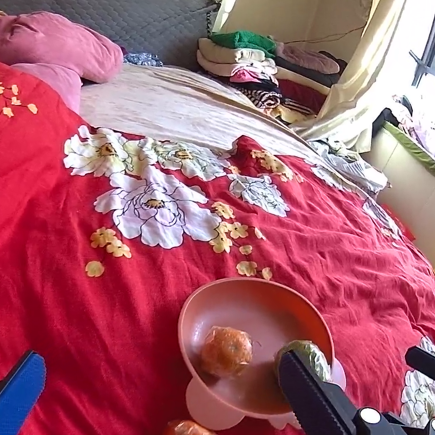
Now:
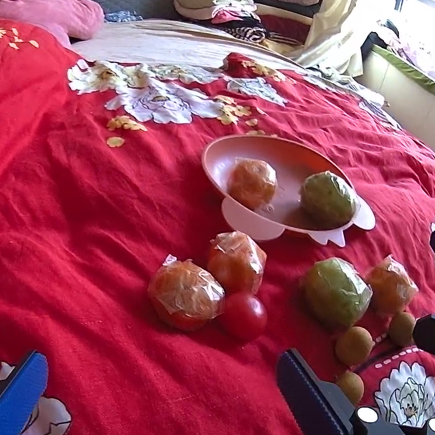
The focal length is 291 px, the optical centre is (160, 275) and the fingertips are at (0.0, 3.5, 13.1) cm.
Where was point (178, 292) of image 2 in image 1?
out of view
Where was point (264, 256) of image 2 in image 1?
out of view
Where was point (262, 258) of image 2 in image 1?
out of view
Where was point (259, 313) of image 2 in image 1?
out of view
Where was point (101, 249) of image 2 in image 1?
[63, 410]
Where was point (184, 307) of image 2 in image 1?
out of view
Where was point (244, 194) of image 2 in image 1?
[215, 370]
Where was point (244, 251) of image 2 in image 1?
out of view
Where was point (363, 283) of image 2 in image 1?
out of view
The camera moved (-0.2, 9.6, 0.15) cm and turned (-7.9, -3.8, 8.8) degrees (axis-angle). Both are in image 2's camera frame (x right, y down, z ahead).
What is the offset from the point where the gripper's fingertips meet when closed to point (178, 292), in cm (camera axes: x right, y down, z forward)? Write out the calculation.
Same point in image 1: out of view, so can't triangulate
Depth: about 15.4 cm
Right of the camera = (x - centre x) * depth / focal length = (178 - 160) * 15.4 / 291 = 1.0 cm
Down from the camera = (y - centre y) * depth / focal length = (292 - 275) * 15.4 / 291 = 0.9 cm
Offset = (right, down, depth) - fingertips = (1.0, 0.9, 15.4) - (0.0, 3.5, 13.1) = (1.0, -2.6, 2.3) cm
Between the fingers? no
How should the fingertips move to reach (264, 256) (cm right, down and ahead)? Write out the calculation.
Same point in image 1: out of view, so can't triangulate
Depth: about 17.9 cm
Right of the camera: about 6.7 cm
Down from the camera: about -1.2 cm
Offset = (right, down, depth) - fingertips = (6.7, -1.2, 17.9) - (0.0, 3.5, 13.1) = (6.7, -4.7, 4.8) cm
Between the fingers? no
